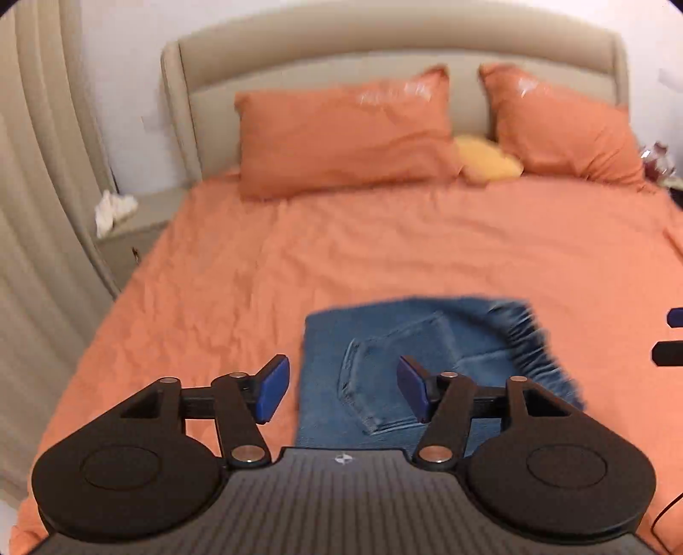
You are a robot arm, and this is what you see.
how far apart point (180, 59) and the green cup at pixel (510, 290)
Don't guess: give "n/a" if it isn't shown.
n/a

Checking: how far is the beige nightstand at pixel (132, 231) from my camera right now? Don't guess: give "n/a" if it isn't shown.
About 99.6 centimeters

how far between the crumpled white cloth at pixel (113, 209) and point (98, 354)
Don't guess: give "n/a" if it isn't shown.
About 88.2 centimeters

